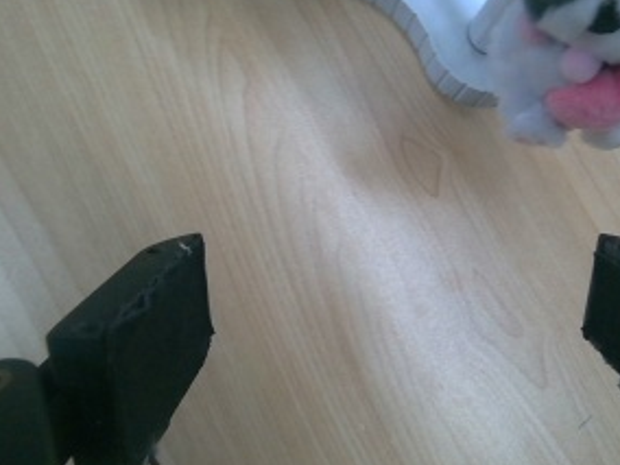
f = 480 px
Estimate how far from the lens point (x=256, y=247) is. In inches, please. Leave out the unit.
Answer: 8.2
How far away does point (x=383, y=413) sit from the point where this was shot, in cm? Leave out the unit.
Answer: 20.0
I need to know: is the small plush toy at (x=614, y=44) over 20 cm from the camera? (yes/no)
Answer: no
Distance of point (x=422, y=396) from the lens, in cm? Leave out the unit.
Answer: 20.2
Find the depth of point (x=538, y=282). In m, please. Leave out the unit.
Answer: 0.210
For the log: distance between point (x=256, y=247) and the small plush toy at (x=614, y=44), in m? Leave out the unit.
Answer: 0.148
